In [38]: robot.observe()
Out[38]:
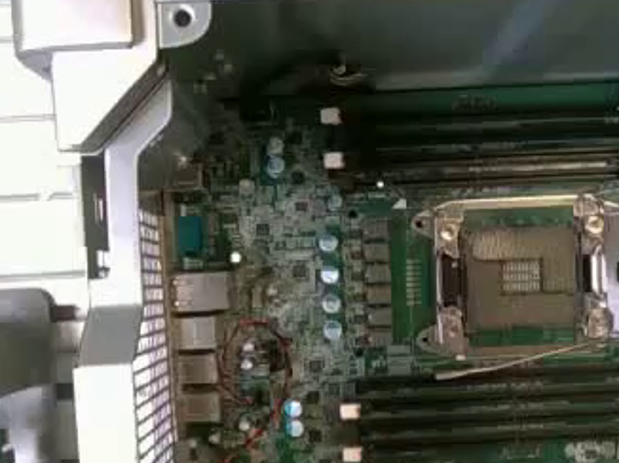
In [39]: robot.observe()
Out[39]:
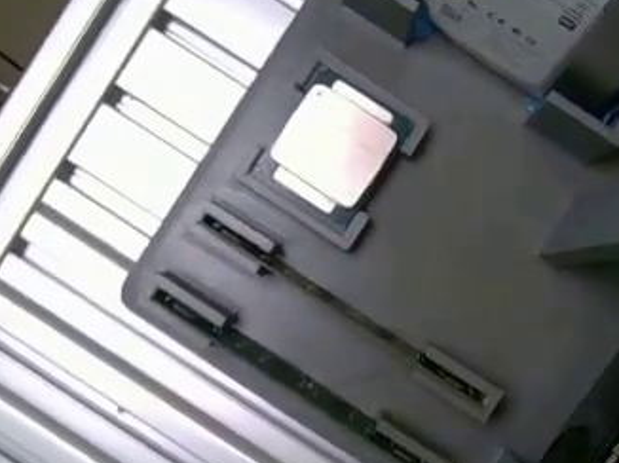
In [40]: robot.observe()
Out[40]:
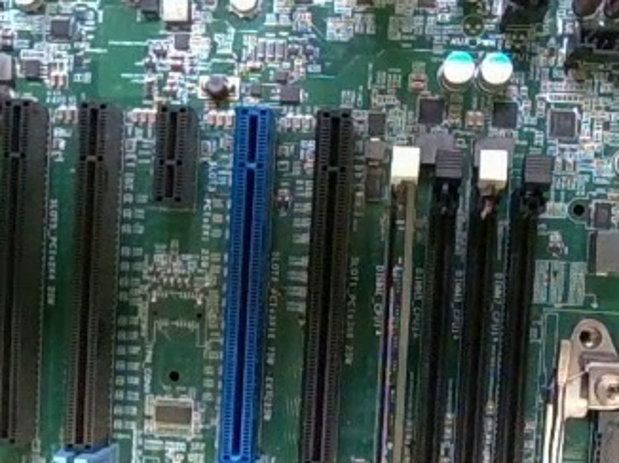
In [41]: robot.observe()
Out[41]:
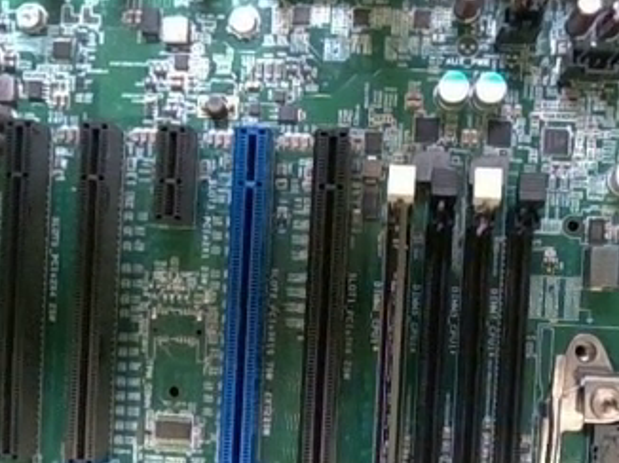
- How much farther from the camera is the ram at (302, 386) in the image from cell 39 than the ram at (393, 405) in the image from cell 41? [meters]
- 0.125m
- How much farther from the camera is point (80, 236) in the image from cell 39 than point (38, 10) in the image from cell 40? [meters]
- 0.131m
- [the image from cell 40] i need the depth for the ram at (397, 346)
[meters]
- 0.183m
